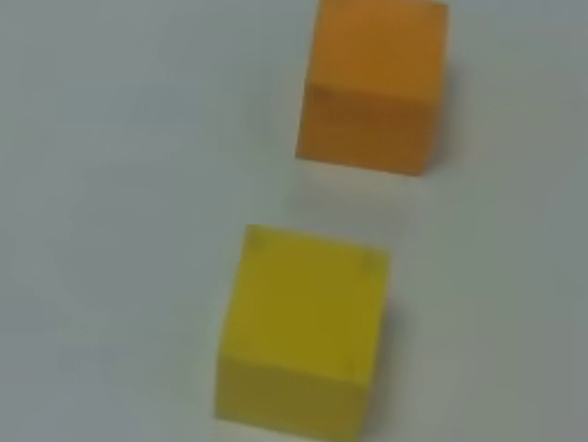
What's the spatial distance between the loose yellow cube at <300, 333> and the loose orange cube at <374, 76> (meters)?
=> The distance is about 0.090 meters.
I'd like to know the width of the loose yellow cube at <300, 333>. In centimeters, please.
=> Approximately 4.0 centimeters.
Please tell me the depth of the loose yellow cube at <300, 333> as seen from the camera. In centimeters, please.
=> 36.3 centimeters.
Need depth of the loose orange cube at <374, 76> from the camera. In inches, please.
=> Somewhere near 16.4 inches.
